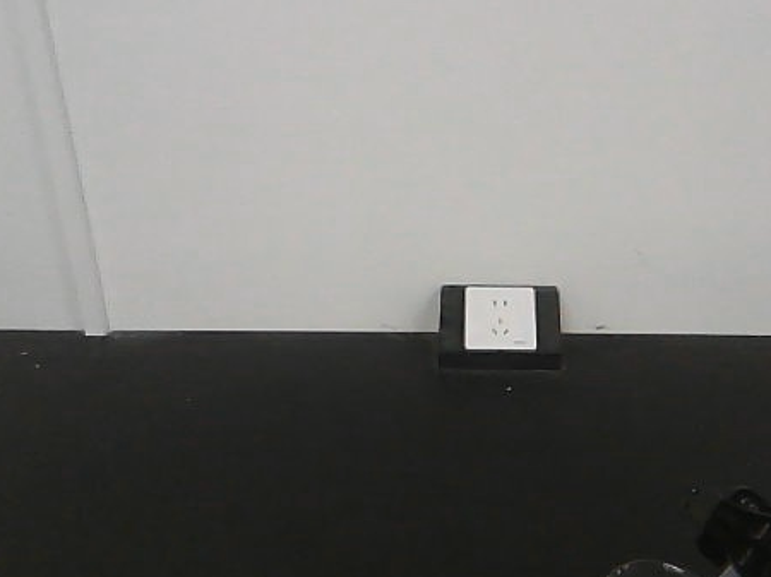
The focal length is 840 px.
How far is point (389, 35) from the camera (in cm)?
92.8
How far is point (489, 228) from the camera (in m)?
1.023
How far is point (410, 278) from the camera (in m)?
1.054
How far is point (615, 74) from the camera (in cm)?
94.2
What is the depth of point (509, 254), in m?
1.039
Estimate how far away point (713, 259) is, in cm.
103.4
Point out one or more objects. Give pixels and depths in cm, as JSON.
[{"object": "black socket mounting box", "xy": [549, 355], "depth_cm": 99.1}]
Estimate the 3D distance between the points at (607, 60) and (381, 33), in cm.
25.2
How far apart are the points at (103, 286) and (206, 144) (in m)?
0.240
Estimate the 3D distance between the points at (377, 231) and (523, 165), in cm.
19.5
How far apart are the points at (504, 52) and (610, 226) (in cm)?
24.4
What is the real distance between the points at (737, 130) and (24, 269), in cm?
88.6
